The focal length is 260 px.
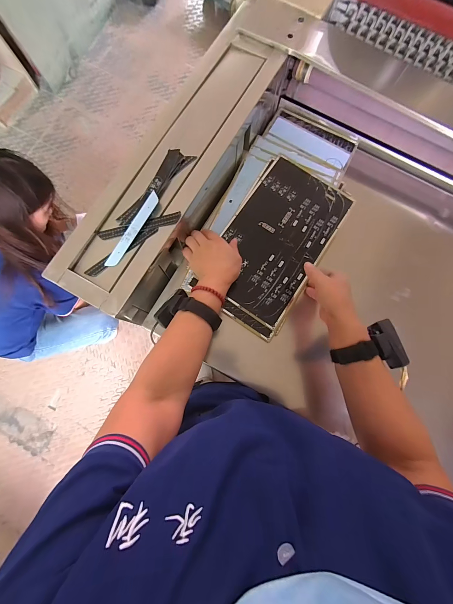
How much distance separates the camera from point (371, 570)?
16.0 centimetres

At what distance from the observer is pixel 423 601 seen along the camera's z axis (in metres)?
0.151

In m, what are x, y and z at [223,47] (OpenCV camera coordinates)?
(-0.007, -0.509, 0.513)

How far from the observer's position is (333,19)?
60.9 centimetres

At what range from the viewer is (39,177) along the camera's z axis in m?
0.724

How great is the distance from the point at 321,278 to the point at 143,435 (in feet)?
1.092

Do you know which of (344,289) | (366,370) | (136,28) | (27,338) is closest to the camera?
(366,370)

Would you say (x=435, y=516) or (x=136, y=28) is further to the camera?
(x=136, y=28)

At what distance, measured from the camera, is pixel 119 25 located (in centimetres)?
179.6

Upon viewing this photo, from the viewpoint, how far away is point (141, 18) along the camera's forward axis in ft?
6.116

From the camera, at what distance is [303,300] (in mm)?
581

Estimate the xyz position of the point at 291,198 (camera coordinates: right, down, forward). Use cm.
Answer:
(14.0, -22.3, 55.0)

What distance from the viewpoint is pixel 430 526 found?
0.643 ft

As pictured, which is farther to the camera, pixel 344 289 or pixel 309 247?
pixel 309 247

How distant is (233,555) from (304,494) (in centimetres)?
6.9

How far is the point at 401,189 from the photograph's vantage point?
644 millimetres

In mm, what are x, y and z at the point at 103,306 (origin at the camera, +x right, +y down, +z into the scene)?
(-194, 8, 406)

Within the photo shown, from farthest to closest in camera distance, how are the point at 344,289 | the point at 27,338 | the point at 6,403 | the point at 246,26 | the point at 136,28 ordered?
the point at 136,28, the point at 6,403, the point at 27,338, the point at 246,26, the point at 344,289

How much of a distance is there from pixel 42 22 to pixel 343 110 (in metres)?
1.954

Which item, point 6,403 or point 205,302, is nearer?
point 205,302

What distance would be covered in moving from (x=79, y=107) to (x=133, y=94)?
13.82 inches

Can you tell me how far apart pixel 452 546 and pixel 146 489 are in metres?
0.234

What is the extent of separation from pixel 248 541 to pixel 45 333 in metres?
1.155
